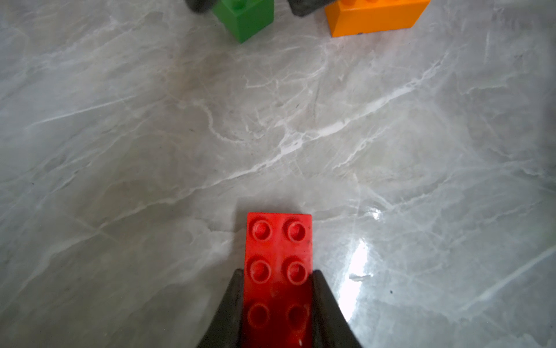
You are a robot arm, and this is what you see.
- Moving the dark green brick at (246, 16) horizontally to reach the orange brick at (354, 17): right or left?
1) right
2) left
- 1
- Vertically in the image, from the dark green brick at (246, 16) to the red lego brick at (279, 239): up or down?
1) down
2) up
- 1
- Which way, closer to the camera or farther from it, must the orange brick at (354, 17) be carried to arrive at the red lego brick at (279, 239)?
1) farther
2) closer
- 2
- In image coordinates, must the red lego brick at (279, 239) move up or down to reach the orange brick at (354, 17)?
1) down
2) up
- 2
